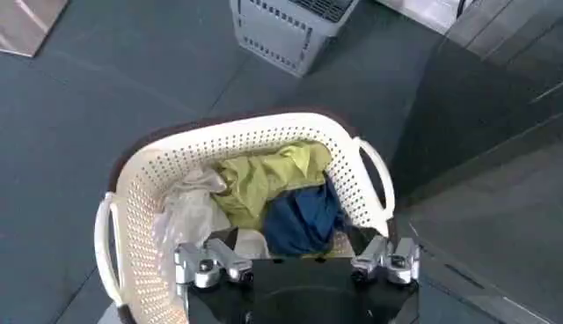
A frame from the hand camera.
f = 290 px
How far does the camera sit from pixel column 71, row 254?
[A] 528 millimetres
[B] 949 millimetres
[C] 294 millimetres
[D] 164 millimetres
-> A
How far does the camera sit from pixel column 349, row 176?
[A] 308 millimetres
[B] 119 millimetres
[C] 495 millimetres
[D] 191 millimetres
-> C
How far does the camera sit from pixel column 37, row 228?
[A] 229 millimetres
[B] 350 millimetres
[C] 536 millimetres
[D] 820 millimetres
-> C
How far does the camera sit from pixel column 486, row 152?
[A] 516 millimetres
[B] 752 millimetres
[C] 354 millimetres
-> C
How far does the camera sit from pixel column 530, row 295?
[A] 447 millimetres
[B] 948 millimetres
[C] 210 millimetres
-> A
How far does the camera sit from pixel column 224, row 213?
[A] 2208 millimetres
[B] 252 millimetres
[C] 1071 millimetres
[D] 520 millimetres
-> D
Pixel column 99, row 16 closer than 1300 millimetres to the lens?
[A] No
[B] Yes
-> B
